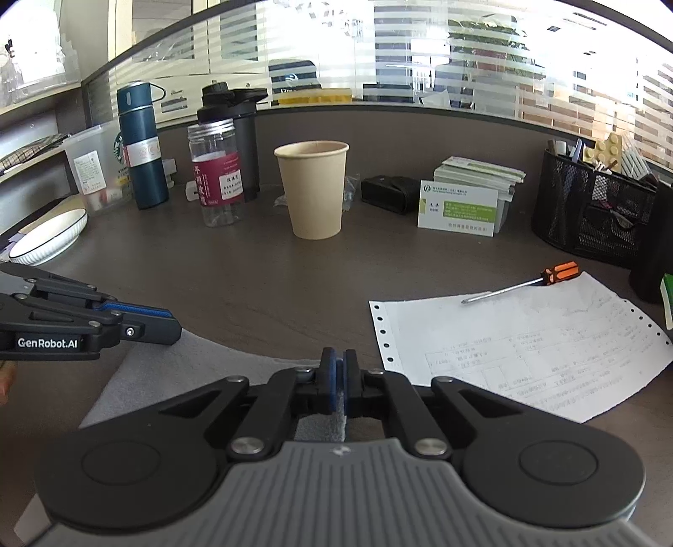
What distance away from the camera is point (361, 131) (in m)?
0.41

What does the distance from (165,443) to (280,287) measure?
0.21 metres

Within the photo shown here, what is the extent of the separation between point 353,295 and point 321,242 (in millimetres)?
99

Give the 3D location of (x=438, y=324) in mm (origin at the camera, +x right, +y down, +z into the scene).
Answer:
(71, 31, 216)

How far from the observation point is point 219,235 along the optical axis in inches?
14.10

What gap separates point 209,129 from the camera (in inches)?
12.51

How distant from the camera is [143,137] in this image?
419 mm

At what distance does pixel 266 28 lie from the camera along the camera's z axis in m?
0.38

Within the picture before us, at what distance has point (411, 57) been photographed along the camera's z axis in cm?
34.3

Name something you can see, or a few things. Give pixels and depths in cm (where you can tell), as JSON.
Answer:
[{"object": "paper cup", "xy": [313, 189], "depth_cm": 30.0}, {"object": "printed sheet", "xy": [517, 341], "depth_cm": 19.2}, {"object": "blue flask", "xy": [140, 145], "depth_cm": 42.1}, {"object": "orange screwdriver", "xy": [522, 284], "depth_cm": 24.0}, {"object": "black bottle", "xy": [239, 126]}, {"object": "white bowl", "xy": [46, 237]}]

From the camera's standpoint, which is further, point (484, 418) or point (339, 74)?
point (339, 74)

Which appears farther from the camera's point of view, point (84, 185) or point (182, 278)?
point (84, 185)

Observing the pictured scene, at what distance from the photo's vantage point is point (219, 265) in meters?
0.30

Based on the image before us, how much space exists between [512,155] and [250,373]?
1.321ft

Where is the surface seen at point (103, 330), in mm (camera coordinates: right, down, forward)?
(-121, 25, 126)

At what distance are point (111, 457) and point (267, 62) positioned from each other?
0.54 metres

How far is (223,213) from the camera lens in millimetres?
372

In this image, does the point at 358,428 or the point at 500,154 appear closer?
the point at 358,428
